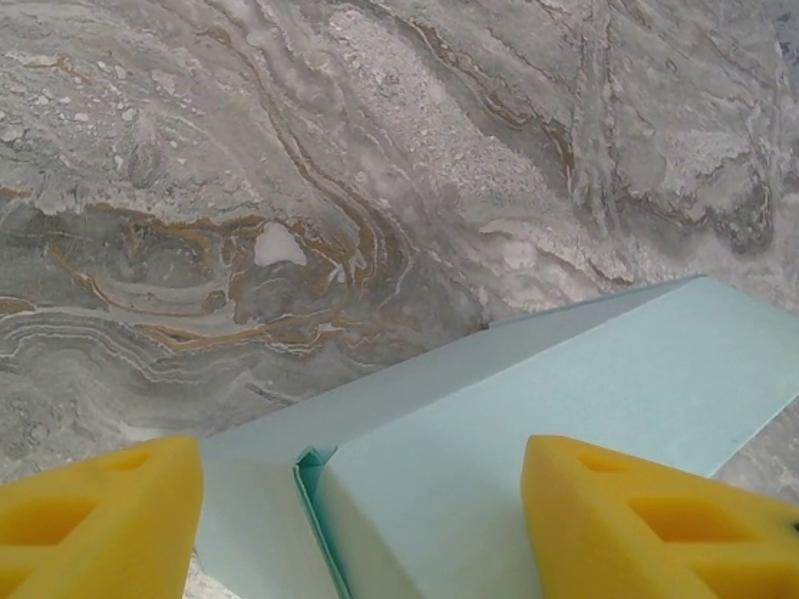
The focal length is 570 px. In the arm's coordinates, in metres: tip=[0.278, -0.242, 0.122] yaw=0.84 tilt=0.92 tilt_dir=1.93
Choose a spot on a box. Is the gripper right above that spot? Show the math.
Box: at (532, 399)
Going straight down, the gripper lands at: (356, 467)
Error right in the picture: about 0.044 m
Error up in the picture: about 0.012 m
Picture right, in the arm's axes = (cos(yaw), sin(yaw)) = (cos(0.84), sin(0.84)) = (0.667, 0.745)
Picture up, in the arm's axes = (-sin(yaw), cos(yaw)) = (-0.745, 0.667)
Move = error right * picture right + error up * picture up = 0.044 * (0.667, 0.745) + 0.012 * (-0.745, 0.667) = (0.020, 0.041) m
New position = tip + move = (0.278, -0.242) + (0.020, 0.041) = (0.298, -0.201) m
Length of the move = sqrt(0.020^2 + 0.041^2) = 0.046 m
Lined up (within 0.02 m)? 0.046 >= 0.02, so no
